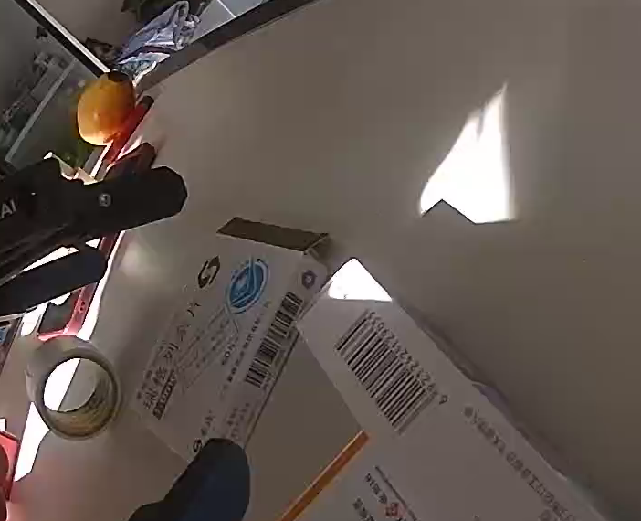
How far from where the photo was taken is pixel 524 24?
215 mm

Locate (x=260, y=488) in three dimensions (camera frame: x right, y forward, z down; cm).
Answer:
(-2.3, 17.5, 7.4)

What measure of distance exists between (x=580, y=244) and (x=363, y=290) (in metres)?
0.07

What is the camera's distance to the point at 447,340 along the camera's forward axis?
0.16m

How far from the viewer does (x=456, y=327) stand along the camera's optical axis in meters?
0.16

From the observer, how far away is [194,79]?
1.504ft

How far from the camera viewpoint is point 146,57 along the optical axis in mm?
1812

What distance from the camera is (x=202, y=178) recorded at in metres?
0.33

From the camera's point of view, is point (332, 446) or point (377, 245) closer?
point (332, 446)

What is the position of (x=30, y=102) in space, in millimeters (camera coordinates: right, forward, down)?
(-996, 1644, -513)

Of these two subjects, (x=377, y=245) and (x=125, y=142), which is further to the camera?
(x=125, y=142)

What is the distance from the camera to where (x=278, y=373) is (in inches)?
7.72

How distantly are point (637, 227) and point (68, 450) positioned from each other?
300 millimetres

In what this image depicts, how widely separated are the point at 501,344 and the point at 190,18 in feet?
6.69

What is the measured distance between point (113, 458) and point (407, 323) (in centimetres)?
16.9

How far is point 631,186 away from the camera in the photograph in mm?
143

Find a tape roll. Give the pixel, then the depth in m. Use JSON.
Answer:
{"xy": [75, 386], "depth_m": 0.314}

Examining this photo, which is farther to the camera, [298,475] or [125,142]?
[125,142]
